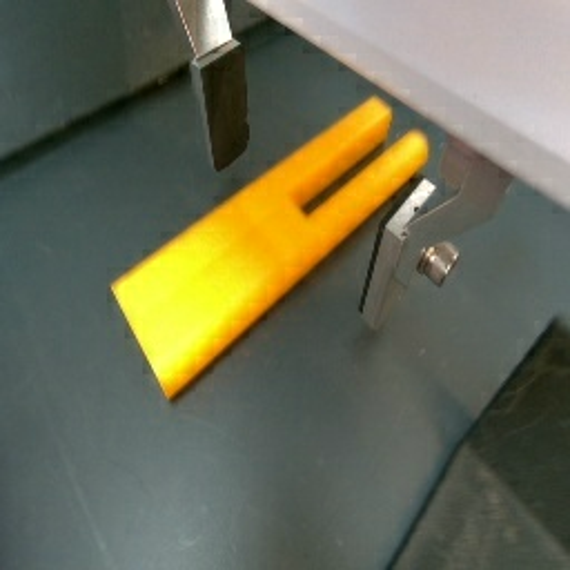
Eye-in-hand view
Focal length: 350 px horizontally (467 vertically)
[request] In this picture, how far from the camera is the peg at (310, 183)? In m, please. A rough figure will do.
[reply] 0.16m
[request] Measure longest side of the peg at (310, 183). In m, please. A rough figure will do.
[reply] 0.15m
